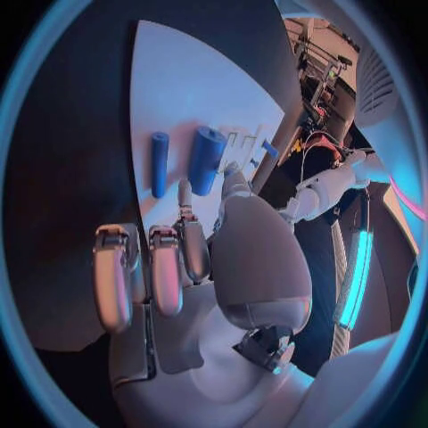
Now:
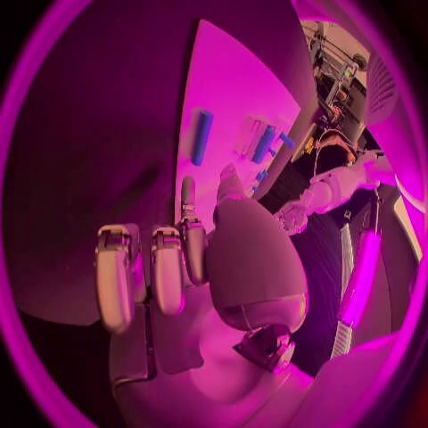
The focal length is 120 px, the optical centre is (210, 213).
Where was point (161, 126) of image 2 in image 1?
[110, 160]
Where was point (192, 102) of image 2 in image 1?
[141, 126]
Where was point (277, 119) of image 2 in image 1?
[258, 126]
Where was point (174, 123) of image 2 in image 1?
[124, 154]
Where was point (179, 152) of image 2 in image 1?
[137, 184]
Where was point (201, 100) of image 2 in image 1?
[153, 121]
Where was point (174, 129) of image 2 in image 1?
[126, 161]
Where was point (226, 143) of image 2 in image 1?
hidden
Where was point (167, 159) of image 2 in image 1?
[124, 193]
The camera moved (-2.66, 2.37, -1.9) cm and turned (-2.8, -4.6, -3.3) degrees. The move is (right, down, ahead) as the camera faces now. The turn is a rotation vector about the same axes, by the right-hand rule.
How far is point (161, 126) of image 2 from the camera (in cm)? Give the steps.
In image 1: (110, 160)
Lens distortion: too large to triangulate
Estimated depth ≈ 9.5 cm
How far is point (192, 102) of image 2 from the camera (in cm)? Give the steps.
In image 1: (141, 126)
Lens distortion: too large to triangulate
Estimated depth ≈ 9.4 cm
